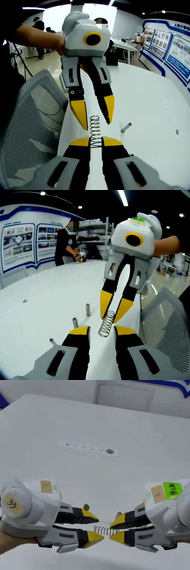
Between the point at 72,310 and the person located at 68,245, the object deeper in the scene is the person located at 68,245.
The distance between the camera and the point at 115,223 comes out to 11.9 feet.
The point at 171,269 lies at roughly 10.7 feet from the camera.
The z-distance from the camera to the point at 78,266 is 4.0 feet.
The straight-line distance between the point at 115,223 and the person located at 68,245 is 12.7 feet.
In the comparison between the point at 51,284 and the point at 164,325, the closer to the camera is the point at 164,325.
